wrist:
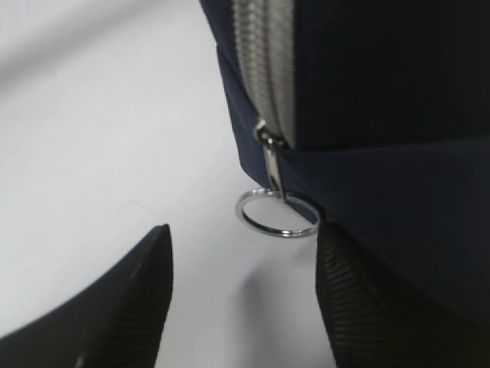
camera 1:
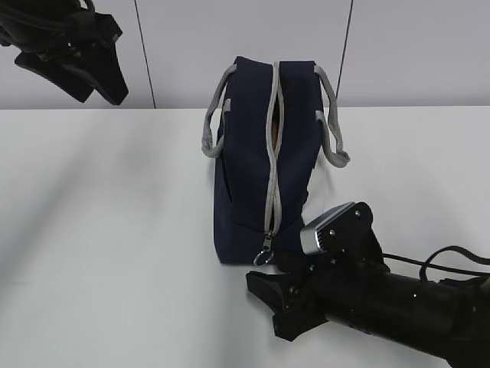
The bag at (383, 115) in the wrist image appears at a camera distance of 8.0 cm.
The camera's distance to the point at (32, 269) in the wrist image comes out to 21.7 cm.
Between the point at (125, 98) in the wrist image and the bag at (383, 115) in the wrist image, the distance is 26.6 cm.
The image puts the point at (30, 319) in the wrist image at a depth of 19.6 cm.
